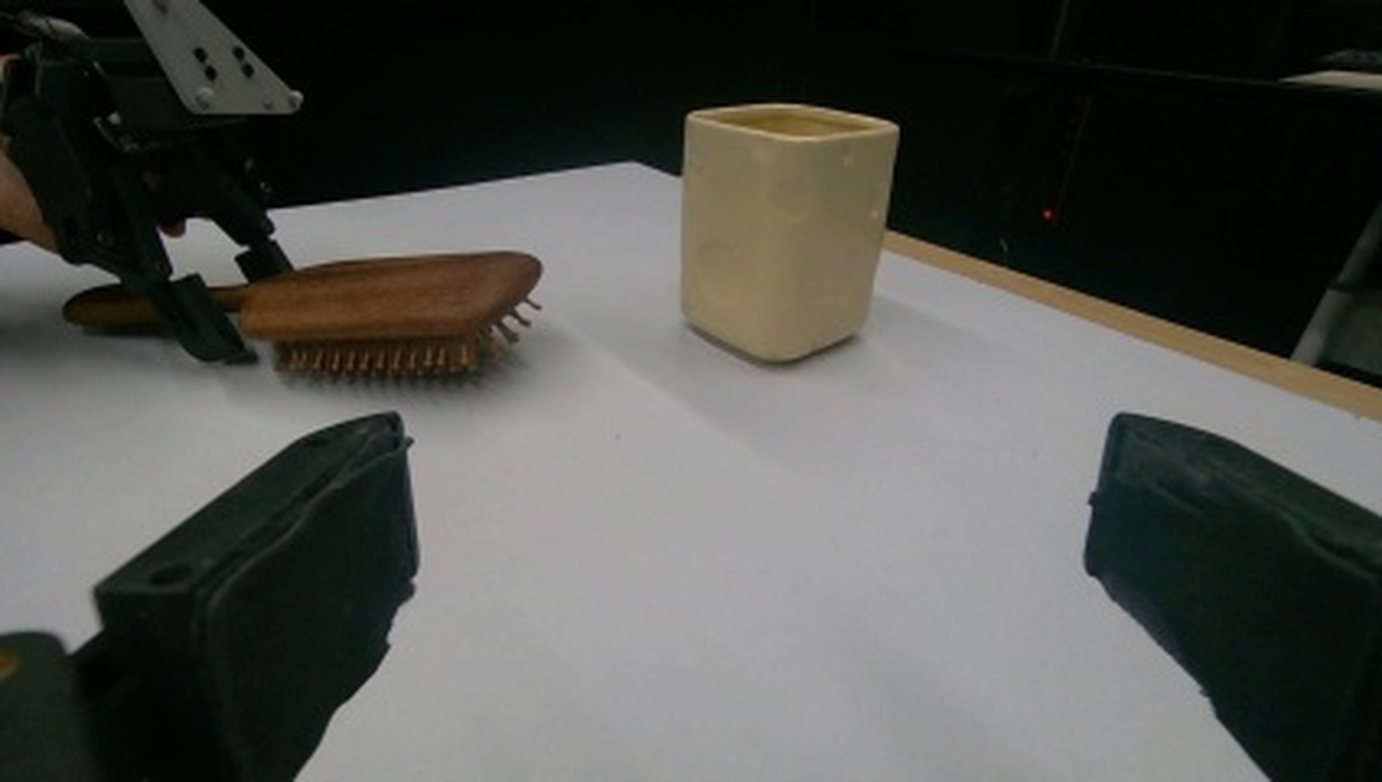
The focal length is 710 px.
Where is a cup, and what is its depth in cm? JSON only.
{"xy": [787, 229], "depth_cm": 31.4}
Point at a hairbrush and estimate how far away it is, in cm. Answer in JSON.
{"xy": [389, 307], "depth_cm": 30.3}
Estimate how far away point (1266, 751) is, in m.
0.07
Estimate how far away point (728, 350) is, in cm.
36.9
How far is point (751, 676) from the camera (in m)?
0.20
